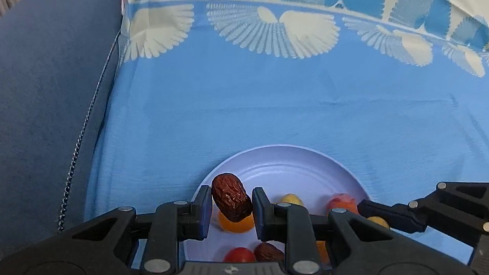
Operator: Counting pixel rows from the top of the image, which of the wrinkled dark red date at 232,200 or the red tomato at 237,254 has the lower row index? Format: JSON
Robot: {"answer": "the wrinkled dark red date"}
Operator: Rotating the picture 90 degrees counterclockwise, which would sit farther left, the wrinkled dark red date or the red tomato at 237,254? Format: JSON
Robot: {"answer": "the wrinkled dark red date"}
